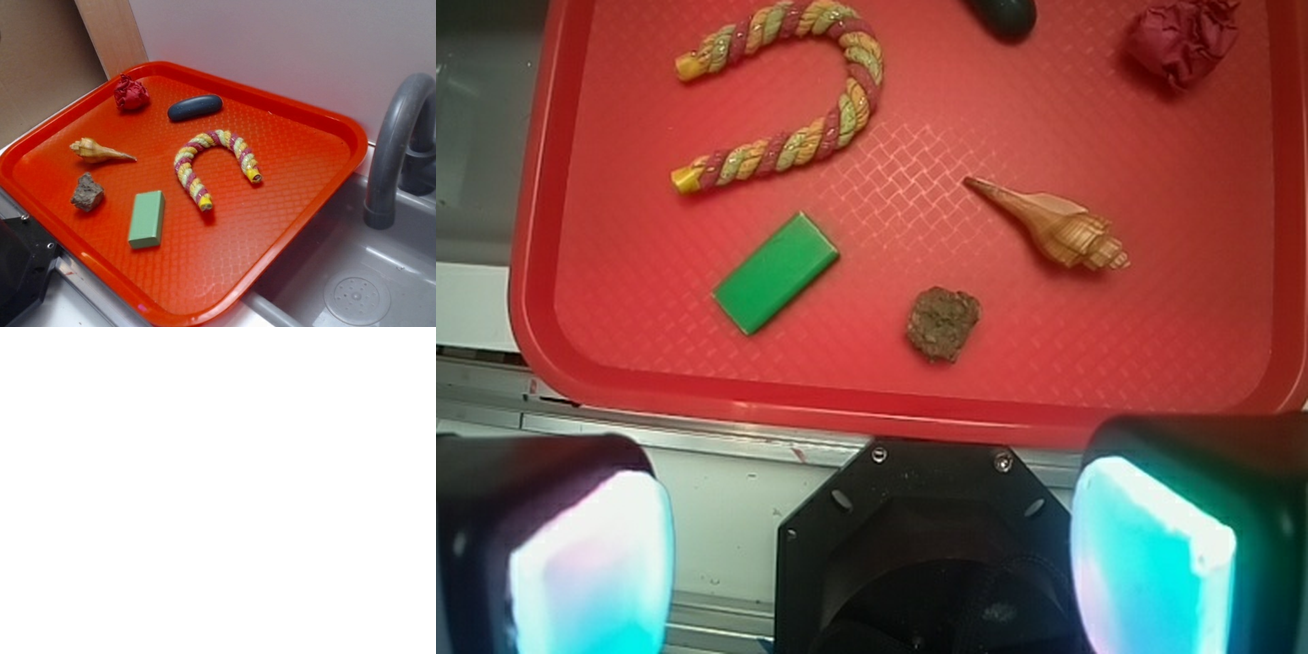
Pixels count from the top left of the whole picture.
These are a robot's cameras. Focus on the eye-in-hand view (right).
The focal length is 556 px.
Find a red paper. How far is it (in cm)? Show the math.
Pixel: (1177, 40)
Edges: (1146, 10), (1224, 56)
Size in the image = √((1224 − 1146)² + (56 − 10)²) = 91 px
Actual size ≈ 4.5 cm
Depth = focal length × actual size / size in the image = 556 × 4.5 / 91 = 27.5 cm
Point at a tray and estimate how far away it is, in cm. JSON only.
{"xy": [898, 383], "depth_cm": 28.1}
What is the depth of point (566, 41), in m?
0.303
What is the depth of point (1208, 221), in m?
0.281
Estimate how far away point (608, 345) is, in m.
0.292
